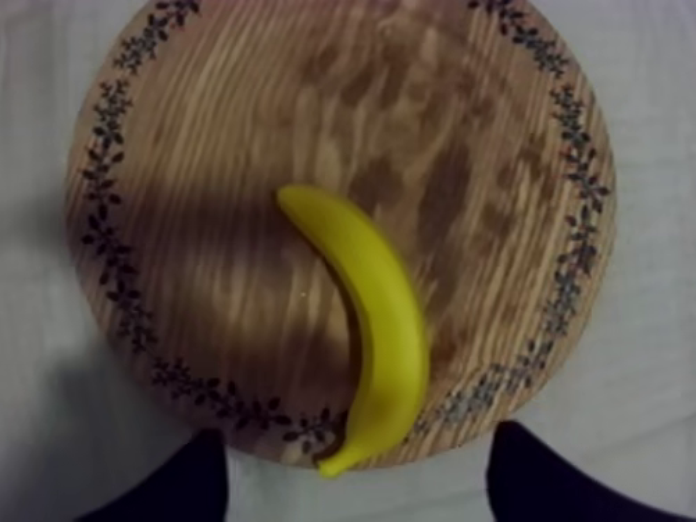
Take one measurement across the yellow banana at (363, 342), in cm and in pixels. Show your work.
True size: about 14.0 cm
Edges: (341, 197), (380, 453)
Size in the image = sqrt((380 - 341)^2 + (453 - 197)^2) = 259 px
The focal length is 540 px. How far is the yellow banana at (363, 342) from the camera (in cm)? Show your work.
Distance = focal length * true size / size in the image = 540 * 14.0 / 259 = 29.2 cm
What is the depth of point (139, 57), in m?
0.291
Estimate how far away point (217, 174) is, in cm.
30.0
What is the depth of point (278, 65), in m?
0.299
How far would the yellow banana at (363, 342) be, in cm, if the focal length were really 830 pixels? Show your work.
Distance = focal length * true size / size in the image = 830 * 14.0 / 259 = 44.9 cm
